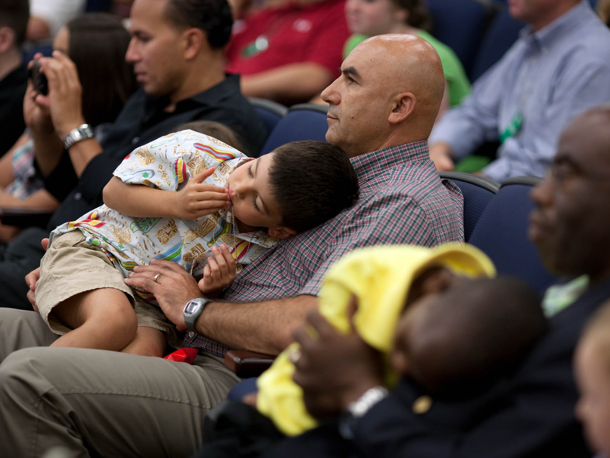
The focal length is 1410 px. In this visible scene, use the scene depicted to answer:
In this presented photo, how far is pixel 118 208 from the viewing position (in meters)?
3.66

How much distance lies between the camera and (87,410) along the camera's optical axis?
2.99m

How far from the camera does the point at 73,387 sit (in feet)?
9.75

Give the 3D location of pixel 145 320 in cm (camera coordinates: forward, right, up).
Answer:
(374, -42, -24)

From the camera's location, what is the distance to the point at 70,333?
330cm

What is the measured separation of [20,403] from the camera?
113 inches

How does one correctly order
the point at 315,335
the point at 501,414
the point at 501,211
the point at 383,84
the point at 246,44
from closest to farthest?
the point at 501,414, the point at 315,335, the point at 501,211, the point at 383,84, the point at 246,44

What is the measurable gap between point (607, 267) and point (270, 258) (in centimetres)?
167

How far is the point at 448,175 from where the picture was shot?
395 centimetres

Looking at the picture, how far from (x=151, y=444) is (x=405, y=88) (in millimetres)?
1213

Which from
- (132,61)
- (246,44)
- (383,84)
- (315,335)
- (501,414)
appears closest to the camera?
(501,414)

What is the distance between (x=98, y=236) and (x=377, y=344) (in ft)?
5.58

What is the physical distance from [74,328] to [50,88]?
5.04ft

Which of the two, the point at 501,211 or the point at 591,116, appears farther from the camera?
the point at 501,211

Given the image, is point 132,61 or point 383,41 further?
point 132,61

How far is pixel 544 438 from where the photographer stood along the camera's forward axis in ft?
6.14

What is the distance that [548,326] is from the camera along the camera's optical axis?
6.86 ft

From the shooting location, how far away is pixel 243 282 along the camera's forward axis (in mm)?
3672

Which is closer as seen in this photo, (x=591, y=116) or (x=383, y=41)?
(x=591, y=116)

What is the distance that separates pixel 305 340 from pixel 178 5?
2.98 meters

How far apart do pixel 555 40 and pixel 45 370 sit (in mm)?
3142

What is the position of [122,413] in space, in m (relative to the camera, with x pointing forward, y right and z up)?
(3.03, -0.39, -0.40)

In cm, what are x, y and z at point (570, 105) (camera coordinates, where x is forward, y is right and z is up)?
(515, 97, 45)
